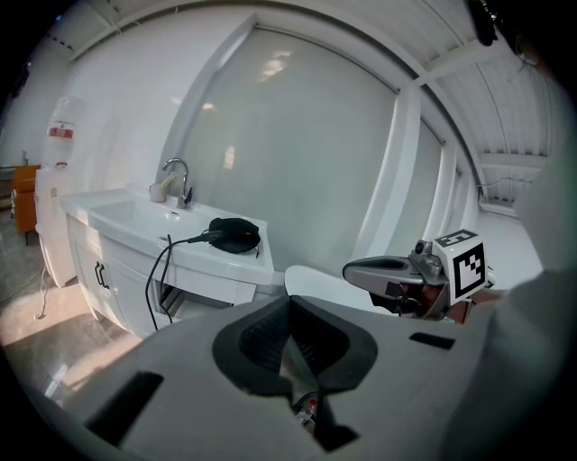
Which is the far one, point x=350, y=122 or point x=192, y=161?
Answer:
point x=350, y=122
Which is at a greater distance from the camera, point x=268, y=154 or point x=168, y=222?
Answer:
point x=268, y=154
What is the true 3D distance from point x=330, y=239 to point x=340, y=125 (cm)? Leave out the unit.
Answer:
92.4
